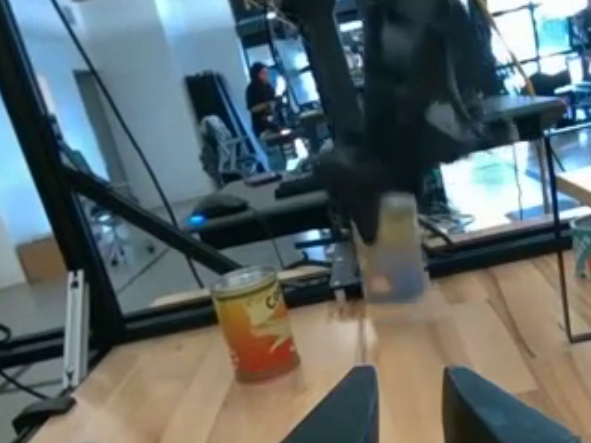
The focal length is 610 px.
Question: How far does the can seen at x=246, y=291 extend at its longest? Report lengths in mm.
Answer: approx. 106 mm

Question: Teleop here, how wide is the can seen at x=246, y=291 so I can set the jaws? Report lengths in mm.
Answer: approx. 61 mm

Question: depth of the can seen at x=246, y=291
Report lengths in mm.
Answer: approx. 558 mm

